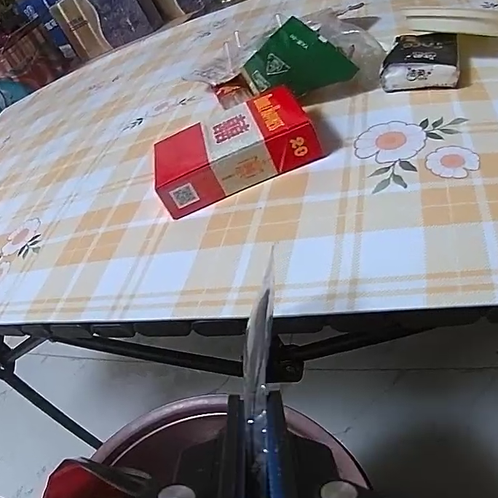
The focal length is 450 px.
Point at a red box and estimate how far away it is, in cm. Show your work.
Location: (259, 139)
Edge pixels: (155, 186), (308, 118)
Size in the image = √((308 - 155)² + (186 - 118)²) = 167 px
True size ≈ 8.6 cm
Distance = focal length × true size / size in the image = 450 × 8.6 / 167 = 23.2 cm
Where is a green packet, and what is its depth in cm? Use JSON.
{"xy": [295, 57], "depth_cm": 24.1}
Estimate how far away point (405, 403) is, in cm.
63.3
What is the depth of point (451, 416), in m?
0.593
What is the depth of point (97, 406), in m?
0.847
